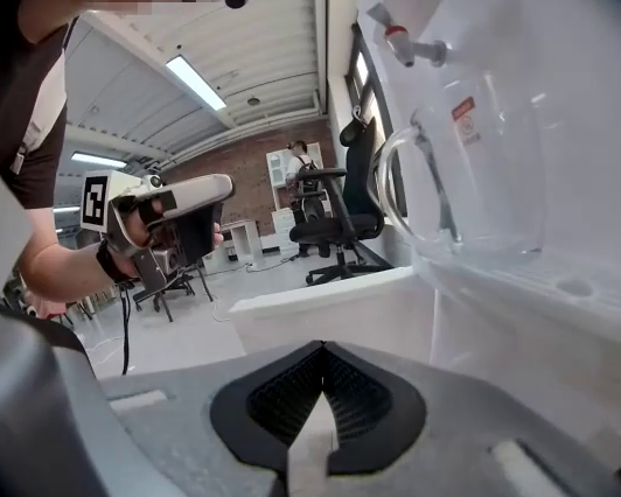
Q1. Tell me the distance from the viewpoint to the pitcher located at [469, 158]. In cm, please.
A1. The depth is 11.0 centimeters.

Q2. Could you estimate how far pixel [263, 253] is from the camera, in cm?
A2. The camera is 366.8 centimeters from pixel [263, 253].

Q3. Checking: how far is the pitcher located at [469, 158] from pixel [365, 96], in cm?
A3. approx 234.2 centimeters

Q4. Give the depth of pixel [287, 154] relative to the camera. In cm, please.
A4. 311.2 centimeters from the camera.

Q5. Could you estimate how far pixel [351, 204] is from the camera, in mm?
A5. 1072 millimeters or so.

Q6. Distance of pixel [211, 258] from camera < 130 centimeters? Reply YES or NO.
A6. NO

